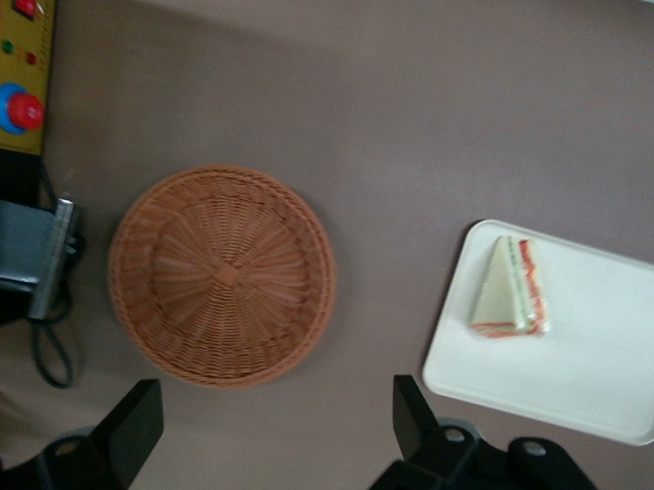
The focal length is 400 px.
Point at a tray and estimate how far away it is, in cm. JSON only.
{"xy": [582, 378], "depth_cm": 58.6}
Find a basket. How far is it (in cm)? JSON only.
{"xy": [223, 271], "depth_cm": 55.6}
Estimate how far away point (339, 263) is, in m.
0.566
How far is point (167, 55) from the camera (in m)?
0.533
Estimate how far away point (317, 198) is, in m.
0.556
